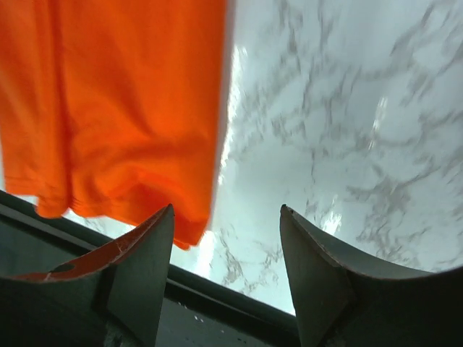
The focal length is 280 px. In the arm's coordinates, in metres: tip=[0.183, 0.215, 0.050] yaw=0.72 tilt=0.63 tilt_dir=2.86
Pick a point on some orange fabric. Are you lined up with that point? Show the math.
Orange fabric: pixel (110, 82)
Going straight down, the gripper lands at: (252, 183)
Offset right in the image ≈ -0.098 m
Offset up in the image ≈ 0.064 m
Image right, in the arm's axes = (cos(yaw), sin(yaw)) = (cos(0.72), sin(0.72)) = (0.752, 0.659)
Image up, in the arm's axes = (-sin(yaw), cos(yaw)) = (-0.659, 0.752)
Move = offset right * image right + offset up * image up = -0.098 * (0.752, 0.659) + 0.064 * (-0.659, 0.752) = (-0.116, -0.016) m
Goal = tip + move = (0.183, 0.215) + (-0.116, -0.016) = (0.067, 0.199) m
Length of the move = sqrt((-0.116)^2 + (-0.016)^2) = 0.117 m
Lined up (within 0.02 m)? 0.117 >= 0.02, so no
